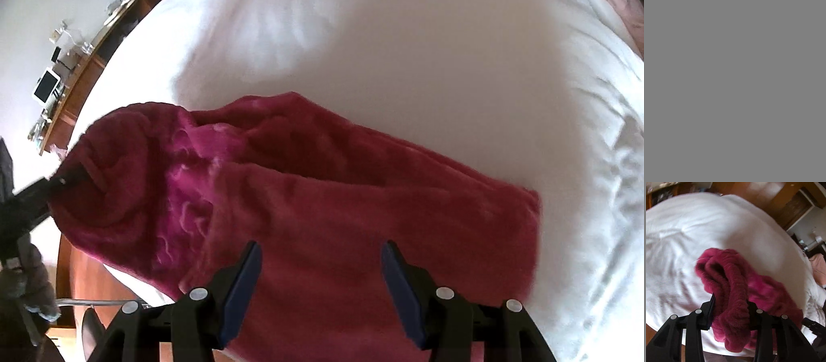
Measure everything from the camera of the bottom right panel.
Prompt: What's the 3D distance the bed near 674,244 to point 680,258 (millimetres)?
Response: 71 millimeters

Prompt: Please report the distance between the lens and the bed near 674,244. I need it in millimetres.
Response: 253 millimeters

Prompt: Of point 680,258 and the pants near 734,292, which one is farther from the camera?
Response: Point 680,258

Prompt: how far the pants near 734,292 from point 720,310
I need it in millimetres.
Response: 28 millimeters

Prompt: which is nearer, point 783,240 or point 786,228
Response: Point 783,240

